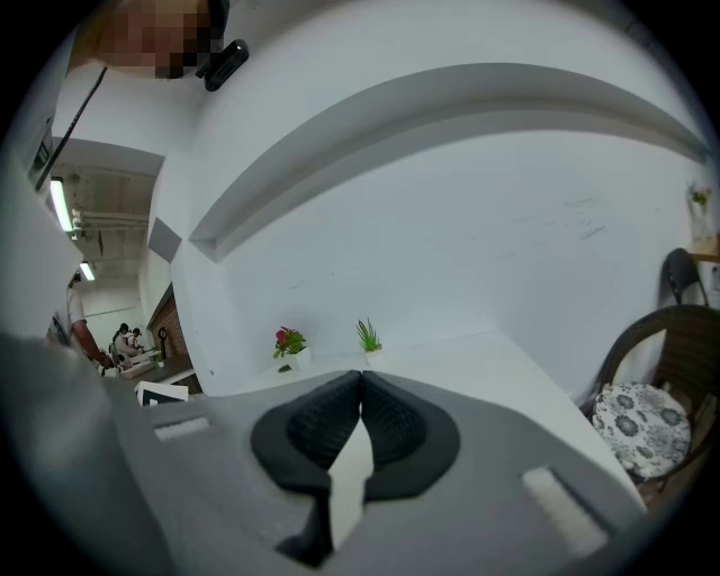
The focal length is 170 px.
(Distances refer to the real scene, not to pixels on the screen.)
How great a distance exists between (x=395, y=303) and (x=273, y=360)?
64.4cm

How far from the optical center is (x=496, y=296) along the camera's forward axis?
0.403 m

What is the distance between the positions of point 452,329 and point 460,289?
0.385 ft

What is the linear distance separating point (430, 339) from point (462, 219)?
1.177ft

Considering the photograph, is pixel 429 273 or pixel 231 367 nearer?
pixel 429 273

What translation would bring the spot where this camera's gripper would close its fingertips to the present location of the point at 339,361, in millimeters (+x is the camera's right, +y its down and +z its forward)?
(-68, 196, 428)

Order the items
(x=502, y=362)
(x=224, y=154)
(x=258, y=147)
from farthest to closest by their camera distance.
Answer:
(x=224, y=154) → (x=258, y=147) → (x=502, y=362)

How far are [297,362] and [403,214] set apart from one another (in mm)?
569

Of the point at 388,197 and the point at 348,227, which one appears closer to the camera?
the point at 388,197

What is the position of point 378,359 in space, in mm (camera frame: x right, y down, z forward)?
(46, 196, 437)

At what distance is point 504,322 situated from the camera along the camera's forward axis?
0.400 m

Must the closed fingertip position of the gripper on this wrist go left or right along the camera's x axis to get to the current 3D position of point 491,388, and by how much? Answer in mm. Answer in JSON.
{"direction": "right", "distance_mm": 235}

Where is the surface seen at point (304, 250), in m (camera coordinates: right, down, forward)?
(-0.210, -0.134, 0.598)

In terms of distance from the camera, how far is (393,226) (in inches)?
19.07

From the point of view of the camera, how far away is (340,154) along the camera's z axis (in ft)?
1.686

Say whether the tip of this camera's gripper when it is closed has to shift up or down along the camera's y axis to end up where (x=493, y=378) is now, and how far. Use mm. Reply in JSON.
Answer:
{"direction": "down", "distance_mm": 120}

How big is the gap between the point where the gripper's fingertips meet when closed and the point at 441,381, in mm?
296

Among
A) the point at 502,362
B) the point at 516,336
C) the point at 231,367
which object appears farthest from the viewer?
the point at 231,367

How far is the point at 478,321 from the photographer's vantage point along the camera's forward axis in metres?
0.427

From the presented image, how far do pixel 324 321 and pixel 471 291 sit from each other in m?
0.486

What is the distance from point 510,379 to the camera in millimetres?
226

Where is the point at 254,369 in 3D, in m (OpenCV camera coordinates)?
(-0.595, 0.461, 0.802)

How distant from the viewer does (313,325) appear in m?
0.617

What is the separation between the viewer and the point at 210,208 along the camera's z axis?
569mm

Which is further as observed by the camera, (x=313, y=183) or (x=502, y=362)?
(x=313, y=183)

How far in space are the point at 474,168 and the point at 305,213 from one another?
577 millimetres

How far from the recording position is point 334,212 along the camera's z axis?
1.782 feet
